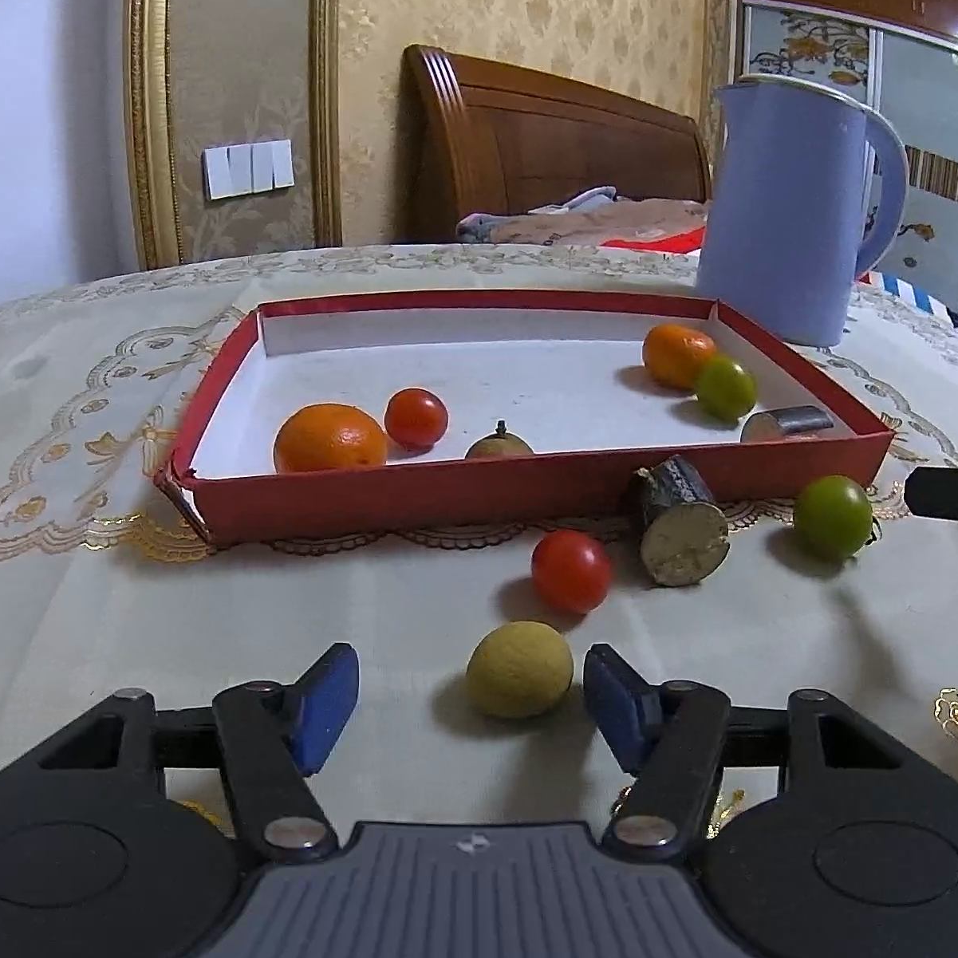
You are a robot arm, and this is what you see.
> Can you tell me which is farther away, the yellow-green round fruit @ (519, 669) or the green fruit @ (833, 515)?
the green fruit
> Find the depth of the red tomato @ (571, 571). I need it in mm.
about 184mm
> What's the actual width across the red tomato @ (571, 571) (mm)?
about 26mm
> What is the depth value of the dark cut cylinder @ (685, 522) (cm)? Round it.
about 19cm
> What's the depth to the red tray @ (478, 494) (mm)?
about 212mm
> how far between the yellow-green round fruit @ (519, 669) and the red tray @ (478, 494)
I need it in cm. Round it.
about 8cm
